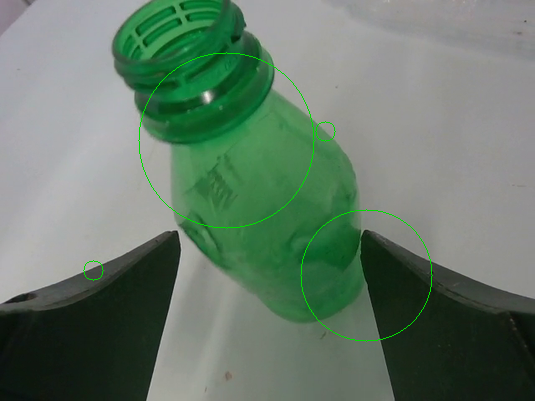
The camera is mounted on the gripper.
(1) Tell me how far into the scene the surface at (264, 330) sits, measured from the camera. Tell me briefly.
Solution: About 7.3 inches from the camera.
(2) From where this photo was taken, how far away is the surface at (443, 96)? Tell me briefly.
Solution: Close to 9.1 inches.
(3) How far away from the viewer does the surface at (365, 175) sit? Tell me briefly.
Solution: Depth: 8.6 inches.
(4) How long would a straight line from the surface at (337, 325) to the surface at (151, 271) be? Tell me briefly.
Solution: Estimated: 4.2 inches.
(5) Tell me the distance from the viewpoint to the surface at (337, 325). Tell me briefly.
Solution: 6.9 inches from the camera.
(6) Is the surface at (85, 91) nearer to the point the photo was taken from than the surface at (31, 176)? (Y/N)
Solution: N
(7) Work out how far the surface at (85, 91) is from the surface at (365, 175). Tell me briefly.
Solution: Just about 13.4 inches.
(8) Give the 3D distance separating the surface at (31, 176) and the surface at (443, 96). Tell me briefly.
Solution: Roughly 14.9 inches.
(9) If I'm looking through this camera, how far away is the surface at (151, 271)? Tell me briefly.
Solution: It's 4.6 inches away.
